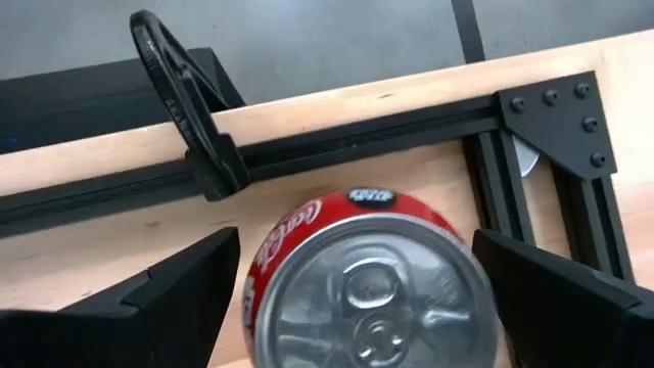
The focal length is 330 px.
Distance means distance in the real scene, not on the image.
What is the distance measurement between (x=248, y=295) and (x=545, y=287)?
0.240 feet

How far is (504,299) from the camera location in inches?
3.59

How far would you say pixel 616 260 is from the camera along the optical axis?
0.18 meters

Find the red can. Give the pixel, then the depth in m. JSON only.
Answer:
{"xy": [369, 281], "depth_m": 0.083}

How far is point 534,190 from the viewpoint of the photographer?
19.0 cm

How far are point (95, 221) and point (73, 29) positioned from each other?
105.1 centimetres

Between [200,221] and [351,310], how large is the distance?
0.13 metres

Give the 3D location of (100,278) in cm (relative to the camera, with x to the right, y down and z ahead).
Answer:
(-12.6, 5.1, 17.8)

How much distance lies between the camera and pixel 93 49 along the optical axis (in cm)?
91.9

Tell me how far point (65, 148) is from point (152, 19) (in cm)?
8.9

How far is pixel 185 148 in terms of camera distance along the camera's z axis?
0.596ft

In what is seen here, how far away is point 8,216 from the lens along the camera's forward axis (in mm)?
160

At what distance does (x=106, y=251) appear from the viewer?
179 mm

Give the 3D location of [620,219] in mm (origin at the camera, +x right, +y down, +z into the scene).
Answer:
(169, 20, 193)

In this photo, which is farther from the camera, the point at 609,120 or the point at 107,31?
the point at 107,31

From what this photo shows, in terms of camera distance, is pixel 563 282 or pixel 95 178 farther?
pixel 95 178

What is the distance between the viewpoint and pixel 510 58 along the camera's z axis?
0.20m

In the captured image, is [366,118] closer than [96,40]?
Yes
